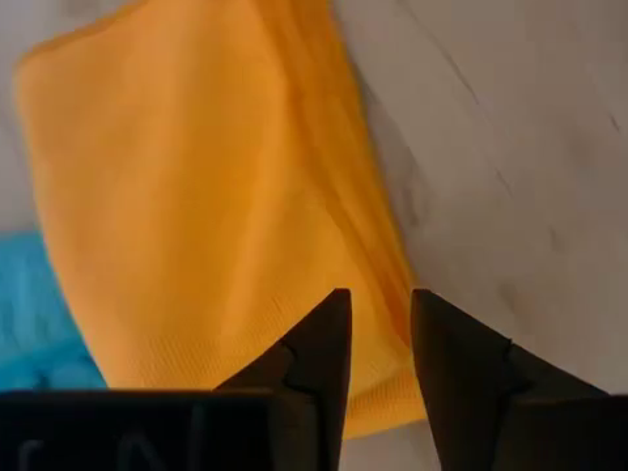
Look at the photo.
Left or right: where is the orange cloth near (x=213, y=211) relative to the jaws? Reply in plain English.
I'm going with left.

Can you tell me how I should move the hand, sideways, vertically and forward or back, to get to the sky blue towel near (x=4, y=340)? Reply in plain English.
About 8 inches left, 3 inches down and 4 inches forward.

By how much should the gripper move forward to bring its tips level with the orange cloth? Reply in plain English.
3 inches in the pointing direction.

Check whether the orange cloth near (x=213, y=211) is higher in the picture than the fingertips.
Yes.

